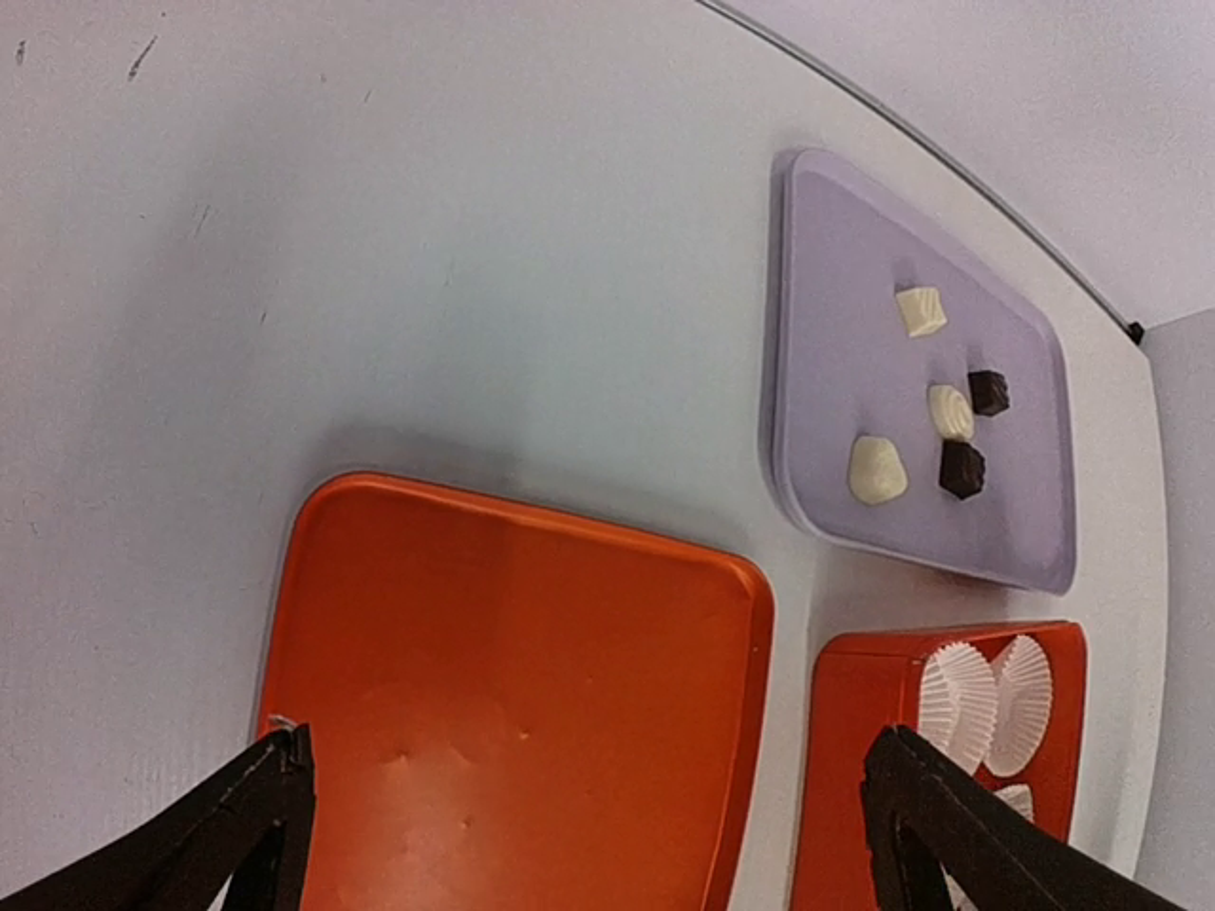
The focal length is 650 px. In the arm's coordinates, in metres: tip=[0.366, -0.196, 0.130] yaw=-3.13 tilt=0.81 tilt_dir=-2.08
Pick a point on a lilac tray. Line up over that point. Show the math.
Lilac tray: at (855, 378)
Where the gripper would land: (418, 682)
Offset right in the picture ≈ 0.208 m
Offset up in the picture ≈ 0.137 m
Picture right, in the arm's axes = (cos(yaw), sin(yaw)) = (cos(-3.13), sin(-3.13)) = (-1.000, -0.012)
Picture up, in the arm's axes = (-sin(yaw), cos(yaw)) = (0.012, -1.000)
Move = offset right · picture right + offset up · picture up = 0.208 · (-1.000, -0.012) + 0.137 · (0.012, -1.000) = (-0.206, -0.139) m
New position = tip + move = (0.366, -0.196) + (-0.206, -0.139) = (0.160, -0.335) m
Distance to move = √((-0.206)² + (-0.139)²) = 0.249 m
Lined up already (within 0.02 m)? 0.249 ≥ 0.02, so no
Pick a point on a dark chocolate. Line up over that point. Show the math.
Dark chocolate: at (963, 469)
Where the gripper would land: (418, 682)
Offset right in the picture ≈ 0.283 m
Offset up in the picture ≈ 0.094 m
Picture right, in the arm's axes = (cos(yaw), sin(yaw)) = (cos(-3.13), sin(-3.13)) = (-1.000, -0.012)
Picture up, in the arm's axes = (-sin(yaw), cos(yaw)) = (0.012, -1.000)
Move = offset right · picture right + offset up · picture up = 0.283 · (-1.000, -0.012) + 0.094 · (0.012, -1.000) = (-0.282, -0.097) m
New position = tip + move = (0.366, -0.196) + (-0.282, -0.097) = (0.084, -0.293) m
Distance to move = √((-0.282)² + (-0.097)²) = 0.298 m
Lined up already (within 0.02 m)? 0.298 ≥ 0.02, so no
